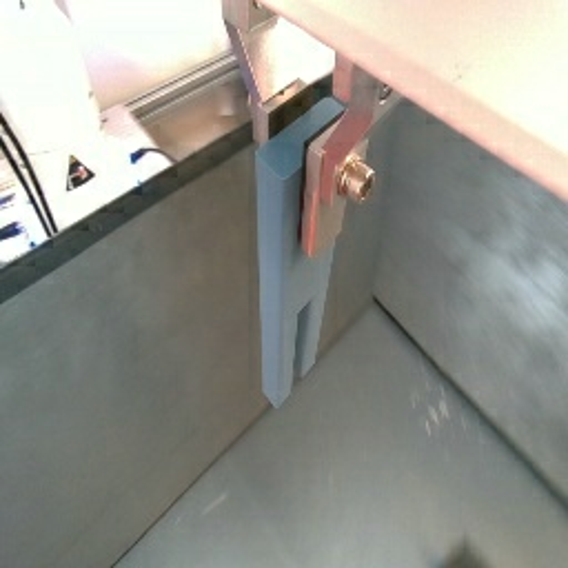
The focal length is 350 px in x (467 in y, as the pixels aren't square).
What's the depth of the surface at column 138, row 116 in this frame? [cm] 74.0 cm
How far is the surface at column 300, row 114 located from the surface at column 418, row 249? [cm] 36.3 cm
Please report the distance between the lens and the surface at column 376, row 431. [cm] 40.1 cm
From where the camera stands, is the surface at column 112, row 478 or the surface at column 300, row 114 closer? the surface at column 300, row 114
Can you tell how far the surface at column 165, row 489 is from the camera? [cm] 35.2 cm
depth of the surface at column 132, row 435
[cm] 33.3 cm
